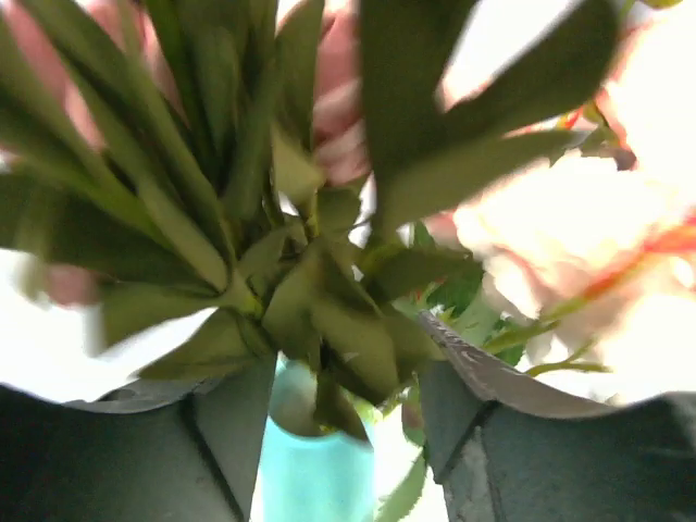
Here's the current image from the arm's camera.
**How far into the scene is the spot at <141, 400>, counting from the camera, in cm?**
It's roughly 7.0 centimetres from the lens.

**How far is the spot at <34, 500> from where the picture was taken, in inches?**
The depth is 1.6 inches.

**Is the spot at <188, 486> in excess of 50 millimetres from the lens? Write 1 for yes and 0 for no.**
1

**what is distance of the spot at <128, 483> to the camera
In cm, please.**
Roughly 5.7 centimetres from the viewpoint.

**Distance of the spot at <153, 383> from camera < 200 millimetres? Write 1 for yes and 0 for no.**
1

